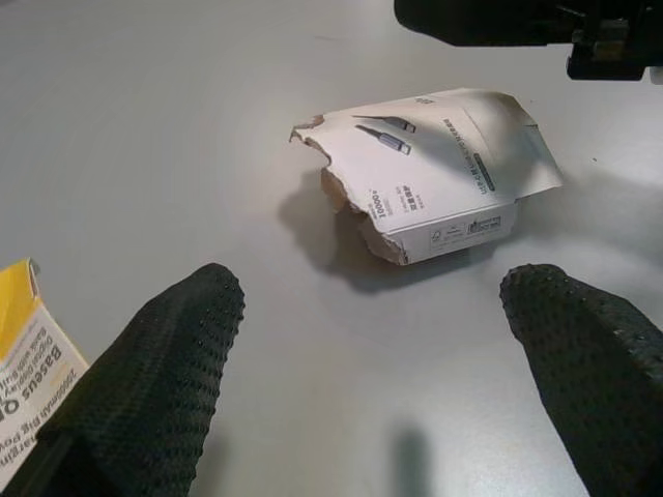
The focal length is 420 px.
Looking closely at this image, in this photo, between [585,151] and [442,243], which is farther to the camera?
[585,151]

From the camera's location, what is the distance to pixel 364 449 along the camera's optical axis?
0.157m

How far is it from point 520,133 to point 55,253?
25.5 centimetres

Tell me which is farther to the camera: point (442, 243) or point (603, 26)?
point (442, 243)

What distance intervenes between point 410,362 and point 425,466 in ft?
0.131

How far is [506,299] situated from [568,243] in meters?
0.134

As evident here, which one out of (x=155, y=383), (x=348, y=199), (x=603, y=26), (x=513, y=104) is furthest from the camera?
(x=513, y=104)

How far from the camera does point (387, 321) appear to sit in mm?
191

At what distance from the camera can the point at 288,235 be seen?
0.756 feet

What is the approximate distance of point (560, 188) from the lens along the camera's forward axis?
237mm

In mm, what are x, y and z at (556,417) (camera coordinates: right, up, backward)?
(43, -33, -81)

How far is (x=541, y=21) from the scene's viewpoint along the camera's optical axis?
0.486 ft

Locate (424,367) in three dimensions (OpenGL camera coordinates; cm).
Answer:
(3.7, -5.0, -17.5)

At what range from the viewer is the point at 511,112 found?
0.699 ft

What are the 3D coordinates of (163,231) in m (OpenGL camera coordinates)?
(-0.097, 0.009, -0.238)

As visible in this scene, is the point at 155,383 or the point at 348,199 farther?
the point at 348,199

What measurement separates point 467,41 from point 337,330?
13.0 cm

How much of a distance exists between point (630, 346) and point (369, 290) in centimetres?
14.2

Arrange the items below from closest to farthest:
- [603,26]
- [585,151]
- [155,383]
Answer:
[155,383], [603,26], [585,151]

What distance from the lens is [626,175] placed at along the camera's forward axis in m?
0.237

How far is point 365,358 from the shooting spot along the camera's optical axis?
0.590ft

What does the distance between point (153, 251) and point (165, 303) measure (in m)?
0.168

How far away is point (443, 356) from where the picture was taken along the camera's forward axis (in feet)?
0.583
